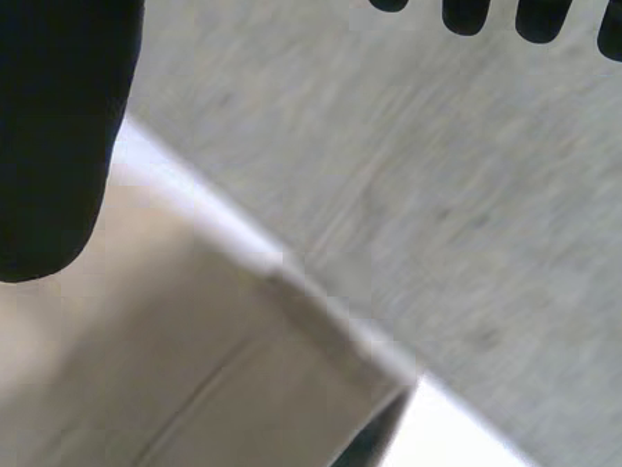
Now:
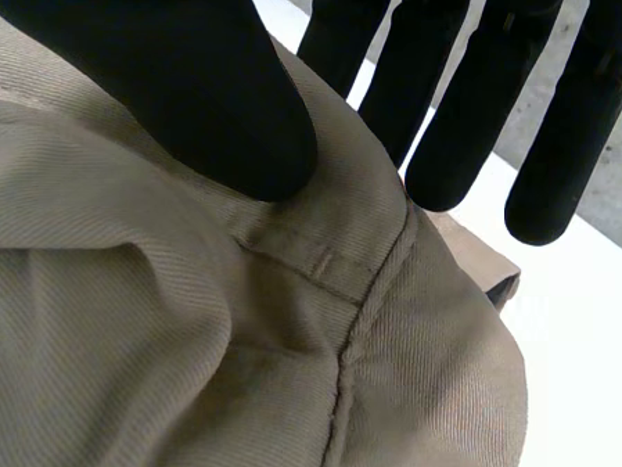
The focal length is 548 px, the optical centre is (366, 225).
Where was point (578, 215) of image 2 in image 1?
[462, 401]
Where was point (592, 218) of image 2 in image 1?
[476, 405]
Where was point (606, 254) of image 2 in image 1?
[487, 451]
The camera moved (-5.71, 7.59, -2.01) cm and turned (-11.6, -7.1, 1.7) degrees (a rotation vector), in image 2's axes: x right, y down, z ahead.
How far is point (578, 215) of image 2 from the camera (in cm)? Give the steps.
Same point in image 1: (462, 401)
Lens distortion: small
Without the rotation = (462, 401) rotated by (11.6, 7.1, -1.7) degrees = (532, 284)
Shift in y = 284 − 215 = 69 px
Pixels from centre = 284 − 225 = 59 px
Depth = (focal length × move down − pixels from centre × move ahead) ÷ shift = (548 × 7.59 − 59 × (-2.01)) ÷ 69 = (4159.32 − (-118.59)) ÷ 69 = 4277.91 ÷ 69 = 62.0 cm
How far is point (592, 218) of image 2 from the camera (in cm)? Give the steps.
Same point in image 1: (476, 405)
Lens distortion: small
Without the rotation = (476, 405) rotated by (11.6, 7.1, -1.7) degrees = (546, 288)
Shift in y = 288 − 218 = 70 px
Pixels from centre = 288 − 225 = 63 px
Depth = (focal length × move down − pixels from centre × move ahead) ÷ shift = (548 × 7.59 − 63 × (-2.01)) ÷ 70 = (4159.32 − (-126.63)) ÷ 70 = 4285.95 ÷ 70 = 61.2 cm
